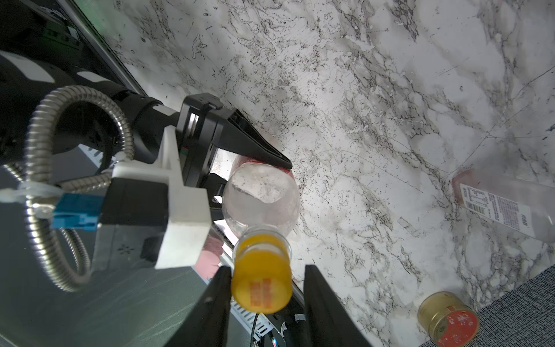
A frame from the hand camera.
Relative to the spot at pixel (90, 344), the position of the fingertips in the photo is higher.
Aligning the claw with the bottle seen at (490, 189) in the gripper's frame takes 33.6 cm right and 7.3 cm down.
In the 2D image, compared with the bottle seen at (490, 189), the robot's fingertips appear lower.
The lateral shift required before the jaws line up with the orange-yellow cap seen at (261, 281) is 0.4 cm left.
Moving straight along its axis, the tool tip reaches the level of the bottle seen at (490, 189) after 19.3 cm.
